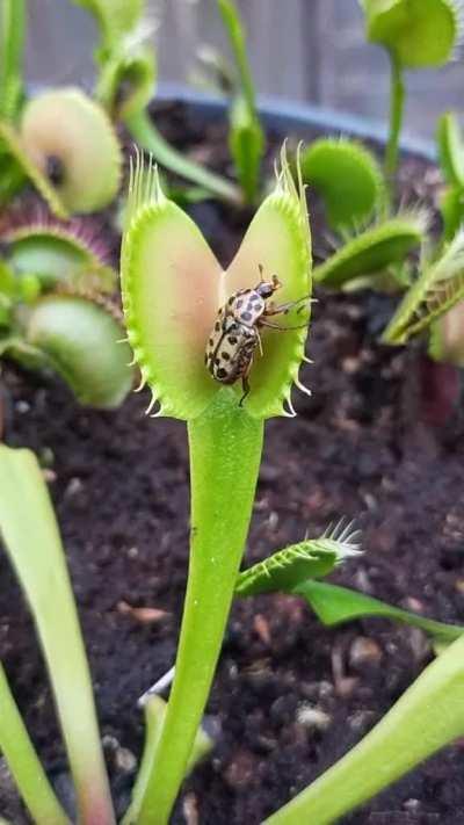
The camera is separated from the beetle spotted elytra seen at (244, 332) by 17 cm.
